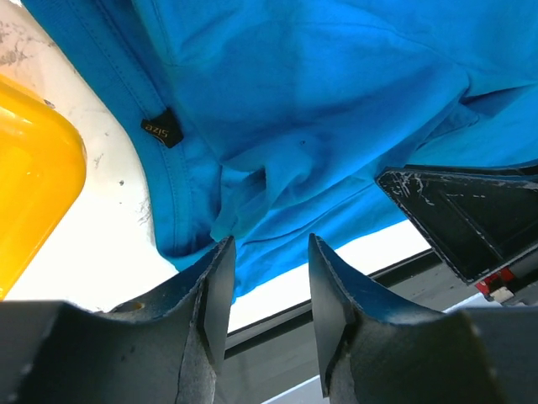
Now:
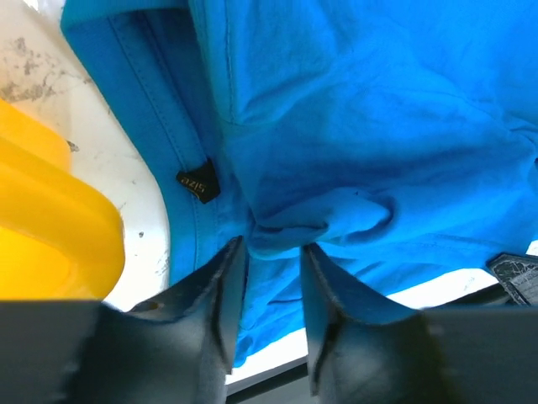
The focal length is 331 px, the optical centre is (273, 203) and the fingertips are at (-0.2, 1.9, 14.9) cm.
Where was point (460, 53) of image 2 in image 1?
out of view
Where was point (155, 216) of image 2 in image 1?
[131, 165]
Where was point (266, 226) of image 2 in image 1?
[230, 169]
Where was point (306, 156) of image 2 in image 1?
[253, 98]
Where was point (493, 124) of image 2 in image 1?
[432, 55]
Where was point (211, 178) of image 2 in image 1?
[172, 125]
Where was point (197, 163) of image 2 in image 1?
[157, 111]
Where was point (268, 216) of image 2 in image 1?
[229, 156]
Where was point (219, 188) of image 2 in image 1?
[182, 134]
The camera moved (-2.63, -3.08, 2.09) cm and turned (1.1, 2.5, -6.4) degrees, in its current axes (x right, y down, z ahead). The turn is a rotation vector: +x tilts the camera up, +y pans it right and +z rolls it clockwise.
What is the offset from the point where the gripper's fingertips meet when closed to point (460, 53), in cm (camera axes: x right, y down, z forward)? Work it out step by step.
Same point in image 1: out of view, so can't triangulate
Depth ≈ 15.1 cm
Right of the camera = (x - centre x) · depth / focal length = (460 - 273) · 15.1 / 331 = 8.5 cm
Down from the camera = (y - centre y) · depth / focal length = (53 - 203) · 15.1 / 331 = -6.8 cm
From the fingertips = (right, down, depth) - fingertips = (8.5, -6.8, 15.1) - (-0.2, 1.9, 14.9) = (8.7, -8.7, 0.2) cm
Is that point where the fingertips would close? no
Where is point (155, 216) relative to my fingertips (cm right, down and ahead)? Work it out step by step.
Same point in image 1: (131, 165)
Lens distortion: small
With the camera's turn undone = (131, 165) rotated by (-1.1, -2.5, 6.4) degrees = (119, 154)
Shift in y = 154 - 216 = -62 px
Pixels from centre = 154 - 203 = -49 px
Depth = (focal length · move down - pixels from centre · move ahead) / shift = (331 · (-3.08) - (-49) · 2.09) / (-62) = (-1019.48 - (-102.41)) / (-62) = -917.07 / (-62) = 14.8 cm
Right of the camera = (x - centre x) · depth / focal length = (155 - 273) · 14.8 / 331 = -5.3 cm
Down from the camera = (y - centre y) · depth / focal length = (216 - 203) · 14.8 / 331 = 0.6 cm
From the fingertips = (right, down, depth) - fingertips = (-5.3, 0.6, 14.8) - (-0.2, 1.9, 14.9) = (-5.1, -1.3, -0.1) cm
Is that point where the fingertips would close? no
